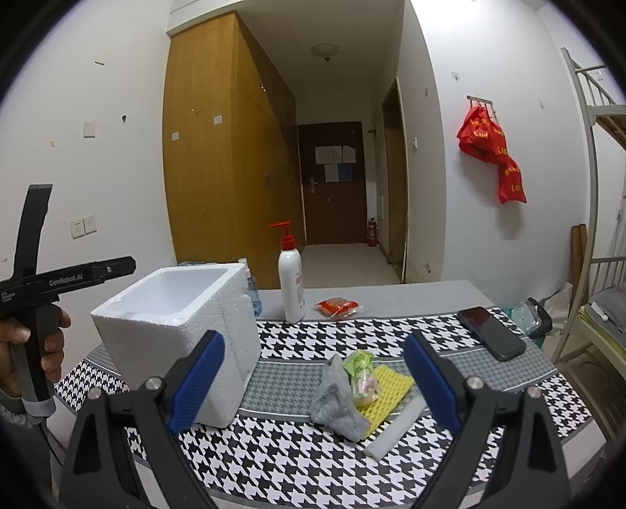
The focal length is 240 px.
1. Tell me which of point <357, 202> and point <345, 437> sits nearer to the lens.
point <345, 437>
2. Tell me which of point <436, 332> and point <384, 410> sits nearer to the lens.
point <384, 410>
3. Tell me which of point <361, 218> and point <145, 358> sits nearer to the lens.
point <145, 358>
